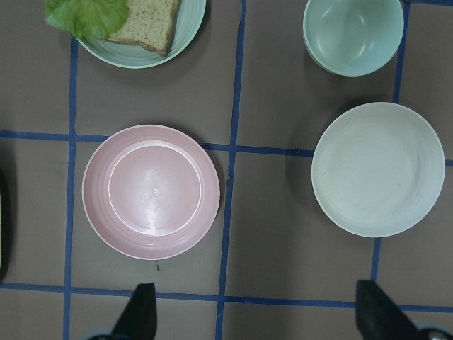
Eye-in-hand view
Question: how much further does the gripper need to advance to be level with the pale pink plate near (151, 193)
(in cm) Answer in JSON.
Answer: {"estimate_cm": 34.8}

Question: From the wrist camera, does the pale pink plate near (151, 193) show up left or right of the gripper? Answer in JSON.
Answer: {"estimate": "left"}

